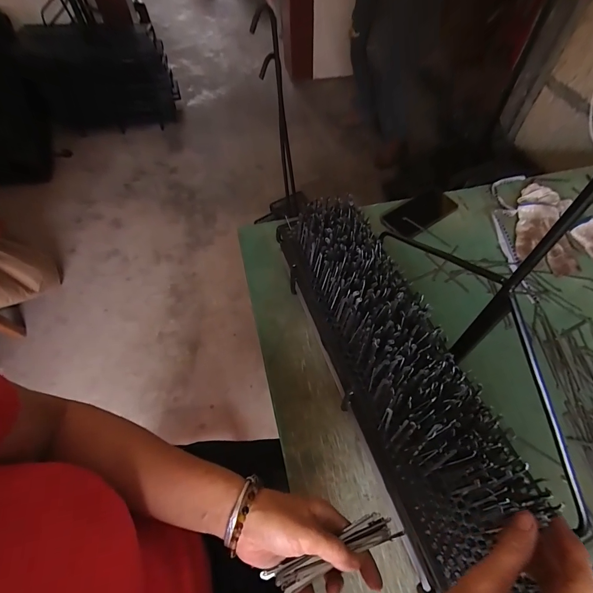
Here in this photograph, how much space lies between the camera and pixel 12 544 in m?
0.197

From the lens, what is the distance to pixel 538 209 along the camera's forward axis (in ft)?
2.234

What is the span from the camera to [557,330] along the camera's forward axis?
1.751ft

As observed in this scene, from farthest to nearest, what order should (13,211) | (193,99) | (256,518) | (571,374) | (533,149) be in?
(193,99) > (13,211) > (533,149) > (571,374) > (256,518)

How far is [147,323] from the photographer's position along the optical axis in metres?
1.274

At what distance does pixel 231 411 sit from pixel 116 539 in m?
0.846

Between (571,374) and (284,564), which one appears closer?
(284,564)

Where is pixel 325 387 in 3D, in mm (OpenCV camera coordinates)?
(43, 135, 478)

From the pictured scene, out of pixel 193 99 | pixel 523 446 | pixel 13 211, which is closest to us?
pixel 523 446

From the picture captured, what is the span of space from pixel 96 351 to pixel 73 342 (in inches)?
3.95

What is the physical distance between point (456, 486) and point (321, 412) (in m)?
0.190

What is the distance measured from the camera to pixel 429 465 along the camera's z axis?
0.344 metres

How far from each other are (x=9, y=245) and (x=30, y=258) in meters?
0.076

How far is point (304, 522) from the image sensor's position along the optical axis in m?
0.274

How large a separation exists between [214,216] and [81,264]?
0.621 meters

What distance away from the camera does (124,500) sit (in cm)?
28.2

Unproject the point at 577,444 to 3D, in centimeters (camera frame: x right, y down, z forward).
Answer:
(39.0, 20.5, 42.9)

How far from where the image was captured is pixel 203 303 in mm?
1294

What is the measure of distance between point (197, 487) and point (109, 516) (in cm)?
6.8

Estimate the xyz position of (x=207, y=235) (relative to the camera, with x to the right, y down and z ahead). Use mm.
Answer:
(-384, -257, 1467)

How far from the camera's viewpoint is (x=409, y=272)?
0.607m

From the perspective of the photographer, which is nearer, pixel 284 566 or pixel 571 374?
pixel 284 566

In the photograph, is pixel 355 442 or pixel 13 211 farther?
pixel 13 211
